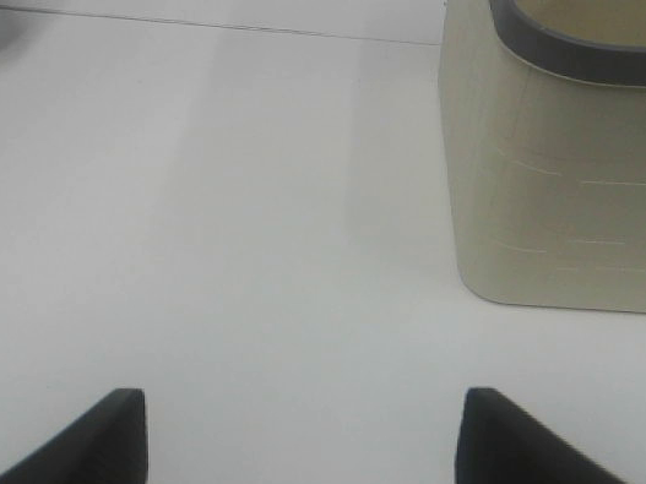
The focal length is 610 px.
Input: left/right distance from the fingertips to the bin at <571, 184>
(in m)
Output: Right: 0.16 metres
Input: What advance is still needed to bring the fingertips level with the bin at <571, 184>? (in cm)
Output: 24 centimetres
